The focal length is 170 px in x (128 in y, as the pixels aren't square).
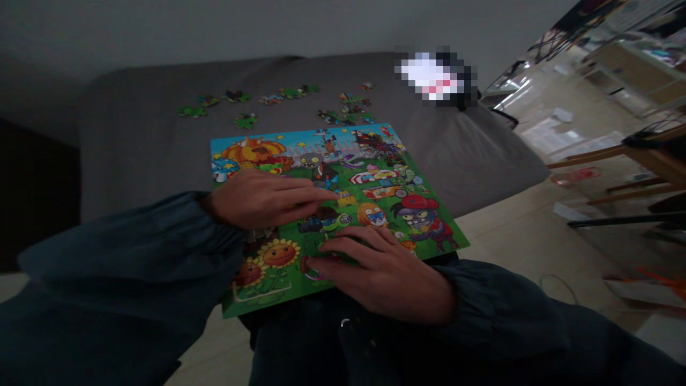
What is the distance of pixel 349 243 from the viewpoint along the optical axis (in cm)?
16.5

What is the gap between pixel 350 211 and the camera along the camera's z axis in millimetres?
232

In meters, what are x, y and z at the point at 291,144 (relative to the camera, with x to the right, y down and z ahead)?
(-0.090, -0.105, 0.273)

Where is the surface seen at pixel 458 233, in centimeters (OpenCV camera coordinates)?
(15.1, 7.2, 23.5)

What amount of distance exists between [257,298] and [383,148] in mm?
315

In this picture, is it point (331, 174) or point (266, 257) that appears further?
point (331, 174)

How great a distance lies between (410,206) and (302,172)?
0.172 metres

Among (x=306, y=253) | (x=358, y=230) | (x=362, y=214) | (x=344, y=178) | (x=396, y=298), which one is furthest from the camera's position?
(x=344, y=178)

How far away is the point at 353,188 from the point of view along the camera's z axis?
250 mm

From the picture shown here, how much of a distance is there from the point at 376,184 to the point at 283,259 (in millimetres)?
178

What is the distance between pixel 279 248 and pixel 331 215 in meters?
0.080

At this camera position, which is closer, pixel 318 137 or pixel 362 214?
pixel 362 214

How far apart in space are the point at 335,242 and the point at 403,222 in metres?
0.109

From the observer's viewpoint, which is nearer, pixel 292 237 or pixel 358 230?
pixel 358 230

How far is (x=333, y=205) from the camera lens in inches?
9.33

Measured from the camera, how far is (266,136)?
0.908ft

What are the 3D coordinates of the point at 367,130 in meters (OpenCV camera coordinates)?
(0.034, -0.153, 0.310)

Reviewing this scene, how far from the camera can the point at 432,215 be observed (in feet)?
0.800

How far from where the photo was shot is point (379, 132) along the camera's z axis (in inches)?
12.24

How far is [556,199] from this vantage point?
1.373 m

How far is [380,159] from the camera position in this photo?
283 millimetres

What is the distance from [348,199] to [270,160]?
140 millimetres

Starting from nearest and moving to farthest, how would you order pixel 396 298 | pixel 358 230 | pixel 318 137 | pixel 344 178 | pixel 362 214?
1. pixel 396 298
2. pixel 358 230
3. pixel 362 214
4. pixel 344 178
5. pixel 318 137
